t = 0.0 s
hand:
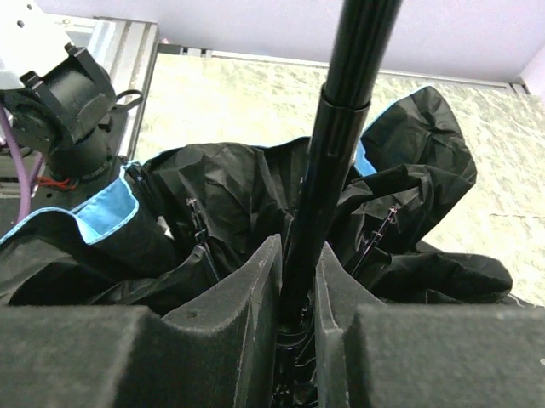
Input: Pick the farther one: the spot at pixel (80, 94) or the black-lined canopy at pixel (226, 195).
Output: That would be the spot at pixel (80, 94).
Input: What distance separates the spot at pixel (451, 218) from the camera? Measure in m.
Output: 0.486m.
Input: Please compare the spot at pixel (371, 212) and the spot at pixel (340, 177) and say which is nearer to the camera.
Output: It looks like the spot at pixel (340, 177) is nearer.
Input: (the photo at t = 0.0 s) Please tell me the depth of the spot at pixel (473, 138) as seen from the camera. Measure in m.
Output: Somewhere near 0.579m.
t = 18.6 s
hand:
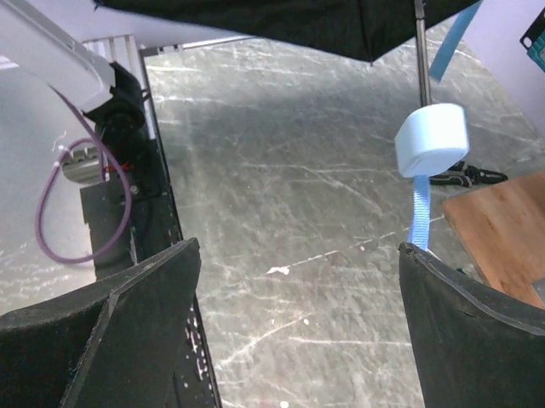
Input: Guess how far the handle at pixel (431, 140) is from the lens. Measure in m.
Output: I'd say 0.166m.
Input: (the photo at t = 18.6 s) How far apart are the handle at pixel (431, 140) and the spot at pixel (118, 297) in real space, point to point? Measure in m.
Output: Just about 0.143m.
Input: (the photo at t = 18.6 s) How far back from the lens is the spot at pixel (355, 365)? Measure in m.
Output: 0.485m or so.
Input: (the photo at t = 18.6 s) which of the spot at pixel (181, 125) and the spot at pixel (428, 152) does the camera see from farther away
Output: That would be the spot at pixel (181, 125).
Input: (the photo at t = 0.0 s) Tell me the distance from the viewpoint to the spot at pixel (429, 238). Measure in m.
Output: 0.464m from the camera.
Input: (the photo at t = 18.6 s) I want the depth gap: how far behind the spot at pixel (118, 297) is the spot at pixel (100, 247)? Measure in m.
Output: That's about 0.472m.
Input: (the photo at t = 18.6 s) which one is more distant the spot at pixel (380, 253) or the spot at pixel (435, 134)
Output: That would be the spot at pixel (380, 253).
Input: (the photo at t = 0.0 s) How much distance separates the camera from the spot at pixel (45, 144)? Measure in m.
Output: Around 0.371m.
